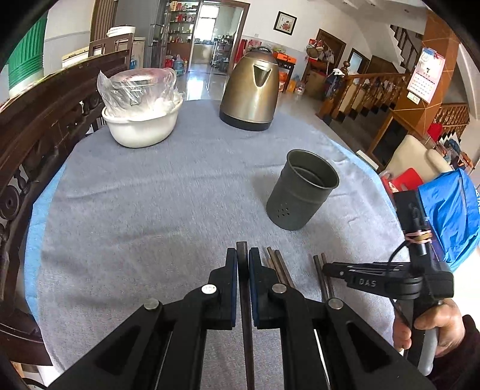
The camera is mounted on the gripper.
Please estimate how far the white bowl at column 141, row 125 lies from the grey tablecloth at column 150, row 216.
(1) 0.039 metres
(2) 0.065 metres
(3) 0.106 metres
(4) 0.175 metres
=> (4)
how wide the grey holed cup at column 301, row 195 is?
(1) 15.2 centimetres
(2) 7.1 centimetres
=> (2)
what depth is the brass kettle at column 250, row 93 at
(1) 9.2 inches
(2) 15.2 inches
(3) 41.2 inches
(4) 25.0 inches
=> (2)
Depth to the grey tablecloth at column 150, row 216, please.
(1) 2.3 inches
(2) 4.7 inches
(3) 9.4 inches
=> (3)
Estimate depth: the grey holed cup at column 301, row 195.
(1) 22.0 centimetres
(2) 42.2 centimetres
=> (1)
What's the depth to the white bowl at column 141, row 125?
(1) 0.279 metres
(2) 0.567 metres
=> (1)
